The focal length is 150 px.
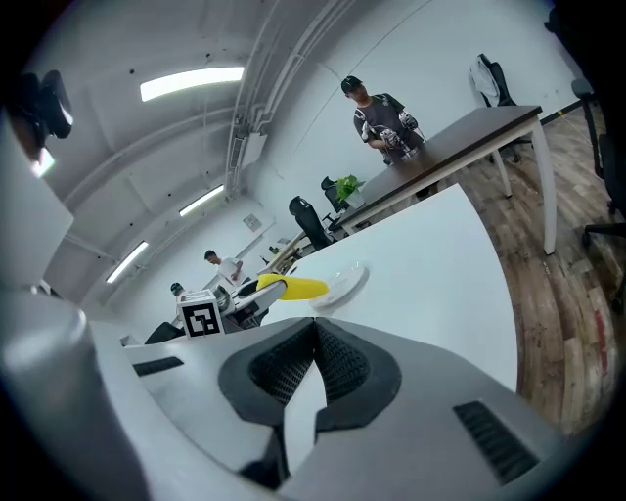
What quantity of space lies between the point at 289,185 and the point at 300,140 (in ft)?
4.28

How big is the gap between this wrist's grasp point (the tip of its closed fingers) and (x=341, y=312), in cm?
21.4

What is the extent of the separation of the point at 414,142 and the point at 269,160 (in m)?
3.63

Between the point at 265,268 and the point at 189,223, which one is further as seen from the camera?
the point at 189,223

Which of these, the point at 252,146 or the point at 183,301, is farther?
the point at 252,146

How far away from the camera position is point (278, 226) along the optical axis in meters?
5.46

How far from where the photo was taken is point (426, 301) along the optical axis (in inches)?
6.74

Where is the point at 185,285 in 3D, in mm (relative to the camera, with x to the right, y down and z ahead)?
(-3773, 1176, 3470)

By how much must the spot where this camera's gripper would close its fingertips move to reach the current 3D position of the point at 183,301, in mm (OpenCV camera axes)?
(-197, 36, 73)

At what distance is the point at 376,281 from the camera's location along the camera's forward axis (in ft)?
0.95

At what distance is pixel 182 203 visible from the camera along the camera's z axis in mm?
3095

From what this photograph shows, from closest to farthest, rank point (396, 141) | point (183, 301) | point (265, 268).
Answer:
point (183, 301)
point (396, 141)
point (265, 268)

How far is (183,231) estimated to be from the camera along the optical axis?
3.75 m

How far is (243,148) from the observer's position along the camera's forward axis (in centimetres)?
276.1

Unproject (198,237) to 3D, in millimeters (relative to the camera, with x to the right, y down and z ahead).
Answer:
(-3636, -247, 3959)

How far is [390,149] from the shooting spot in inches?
42.62

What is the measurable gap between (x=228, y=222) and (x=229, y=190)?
3.501 ft

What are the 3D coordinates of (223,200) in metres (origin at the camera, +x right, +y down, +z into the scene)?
(-3.065, -1.526, 4.458)

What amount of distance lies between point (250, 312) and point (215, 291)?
0.09 meters

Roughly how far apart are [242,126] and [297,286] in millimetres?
3670

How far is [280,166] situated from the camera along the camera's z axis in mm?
3590

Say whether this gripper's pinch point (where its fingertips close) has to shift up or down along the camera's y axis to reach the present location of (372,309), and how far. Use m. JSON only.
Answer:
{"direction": "down", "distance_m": 0.060}

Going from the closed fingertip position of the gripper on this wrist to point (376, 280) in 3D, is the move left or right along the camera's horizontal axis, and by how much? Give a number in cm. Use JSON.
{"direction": "right", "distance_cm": 13.6}

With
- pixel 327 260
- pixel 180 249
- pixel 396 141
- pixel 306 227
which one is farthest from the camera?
pixel 180 249

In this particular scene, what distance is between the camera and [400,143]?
0.94 meters

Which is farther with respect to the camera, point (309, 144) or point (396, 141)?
point (309, 144)

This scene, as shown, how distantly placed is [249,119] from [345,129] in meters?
1.94
